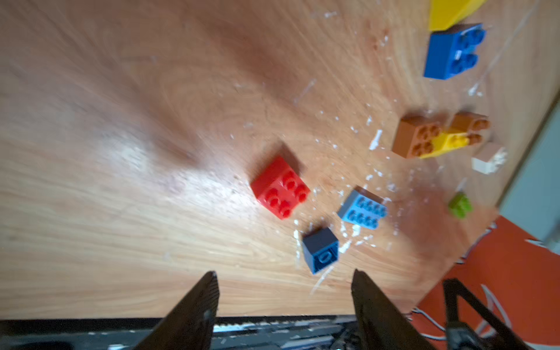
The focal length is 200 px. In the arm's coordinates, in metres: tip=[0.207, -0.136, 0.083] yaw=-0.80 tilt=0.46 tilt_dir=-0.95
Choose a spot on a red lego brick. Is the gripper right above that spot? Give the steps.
Red lego brick: at (278, 187)
Where the gripper would land: (242, 195)
Gap right in the picture ≈ 0.021 m
Gap up in the picture ≈ 0.013 m
Picture right, in the arm's axes = (cos(yaw), sin(yaw)) = (cos(-0.80), sin(-0.80)) = (0.697, -0.717)
Picture up, in the arm's axes = (-sin(yaw), cos(yaw)) = (0.717, 0.697)
Move = gap right × picture right + gap up × picture up = 0.021 × (0.697, -0.717) + 0.013 × (0.717, 0.697) = (0.024, -0.006) m
Goal = tip + move = (0.207, -0.136) + (0.024, -0.006) = (0.231, -0.142) m
Distance to move = √(0.024² + (-0.006)²) = 0.025 m
Lined up (within 0.02 m)? 0.025 ≥ 0.02, so no
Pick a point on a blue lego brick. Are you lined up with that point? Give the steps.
Blue lego brick: at (452, 57)
Where the gripper would land: (242, 195)
Gap right in the picture ≈ 0.171 m
Gap up in the picture ≈ 0.083 m
Picture right, in the arm's axes = (cos(yaw), sin(yaw)) = (cos(-0.80), sin(-0.80)) = (0.697, -0.717)
Picture up, in the arm's axes = (-sin(yaw), cos(yaw)) = (0.717, 0.697)
Move = gap right × picture right + gap up × picture up = 0.171 × (0.697, -0.717) + 0.083 × (0.717, 0.697) = (0.179, -0.065) m
Goal = tip + move = (0.207, -0.136) + (0.179, -0.065) = (0.386, -0.201) m
Distance to move = √(0.179² + (-0.065)²) = 0.190 m
Lined up (within 0.02 m)? 0.190 ≥ 0.02, so no
